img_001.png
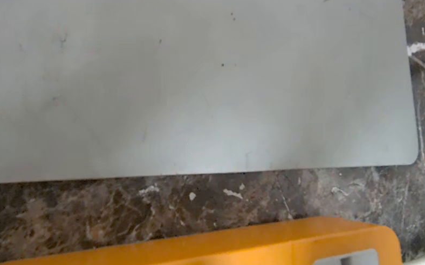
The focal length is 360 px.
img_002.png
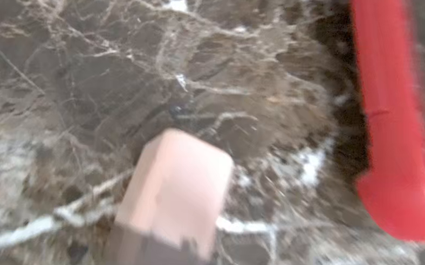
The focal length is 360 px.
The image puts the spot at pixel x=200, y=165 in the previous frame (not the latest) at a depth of 5.6 inches.
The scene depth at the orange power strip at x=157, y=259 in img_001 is 4.5 inches.
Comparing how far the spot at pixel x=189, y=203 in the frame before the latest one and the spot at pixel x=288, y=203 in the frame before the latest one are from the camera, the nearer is the spot at pixel x=189, y=203 in the frame before the latest one.
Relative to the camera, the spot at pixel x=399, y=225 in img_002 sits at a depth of 6.5 inches.
